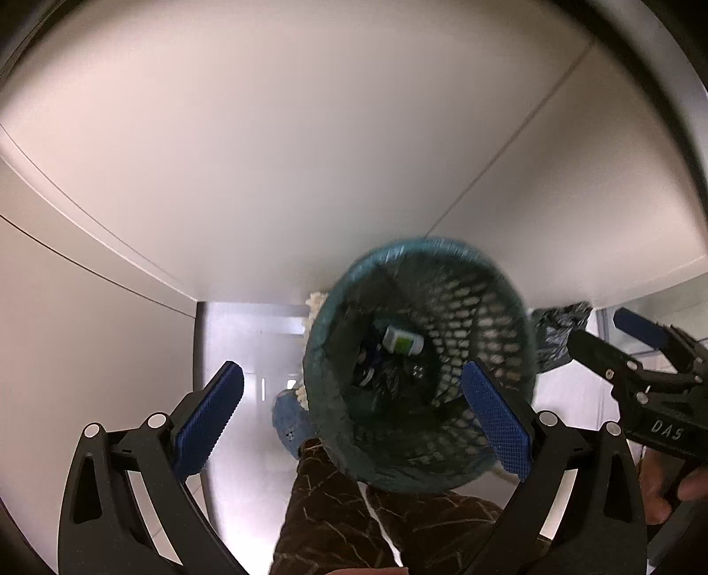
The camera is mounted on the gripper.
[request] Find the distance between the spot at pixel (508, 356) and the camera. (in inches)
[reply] 12.4 inches
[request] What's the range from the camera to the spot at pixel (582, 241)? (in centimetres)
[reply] 26.0 centimetres
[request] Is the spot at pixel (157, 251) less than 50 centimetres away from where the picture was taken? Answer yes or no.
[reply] Yes
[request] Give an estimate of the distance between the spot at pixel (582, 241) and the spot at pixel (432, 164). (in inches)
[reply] 10.4 inches
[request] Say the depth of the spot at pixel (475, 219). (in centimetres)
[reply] 24.5 centimetres
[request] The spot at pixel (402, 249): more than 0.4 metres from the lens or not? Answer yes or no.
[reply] No
